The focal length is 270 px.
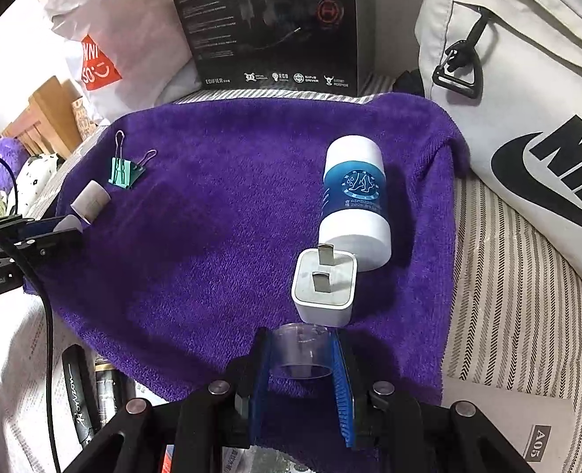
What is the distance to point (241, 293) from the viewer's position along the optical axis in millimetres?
146

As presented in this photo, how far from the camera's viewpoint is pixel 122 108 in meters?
0.308

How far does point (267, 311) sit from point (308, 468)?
3.29 inches

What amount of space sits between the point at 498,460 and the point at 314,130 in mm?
216

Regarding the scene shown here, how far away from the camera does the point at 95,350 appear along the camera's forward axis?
0.105 metres

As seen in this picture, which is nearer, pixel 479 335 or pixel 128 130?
pixel 479 335

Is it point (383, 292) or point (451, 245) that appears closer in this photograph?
point (451, 245)

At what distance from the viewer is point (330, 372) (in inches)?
4.21

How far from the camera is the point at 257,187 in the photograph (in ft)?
0.626

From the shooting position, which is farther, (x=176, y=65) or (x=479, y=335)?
(x=176, y=65)

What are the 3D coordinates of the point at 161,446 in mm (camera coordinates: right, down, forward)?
(-40, 61, 57)

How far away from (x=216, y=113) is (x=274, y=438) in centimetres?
24.3

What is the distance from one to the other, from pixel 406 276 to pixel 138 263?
0.564 feet

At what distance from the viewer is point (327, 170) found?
5.94 inches

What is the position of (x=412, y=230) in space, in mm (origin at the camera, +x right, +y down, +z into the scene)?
(70, -4, 148)

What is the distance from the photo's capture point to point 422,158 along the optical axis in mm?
154

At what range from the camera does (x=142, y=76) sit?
272 millimetres

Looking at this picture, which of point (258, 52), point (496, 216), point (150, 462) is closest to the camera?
point (150, 462)

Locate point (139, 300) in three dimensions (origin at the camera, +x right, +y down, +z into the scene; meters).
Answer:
(-0.098, 0.039, 0.153)

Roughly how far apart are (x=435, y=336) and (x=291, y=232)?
10.1cm

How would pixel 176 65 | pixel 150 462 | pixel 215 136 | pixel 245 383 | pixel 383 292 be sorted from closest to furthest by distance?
pixel 150 462 → pixel 245 383 → pixel 383 292 → pixel 215 136 → pixel 176 65

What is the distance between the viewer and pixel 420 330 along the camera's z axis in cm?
9.5

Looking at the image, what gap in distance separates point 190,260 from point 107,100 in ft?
1.036
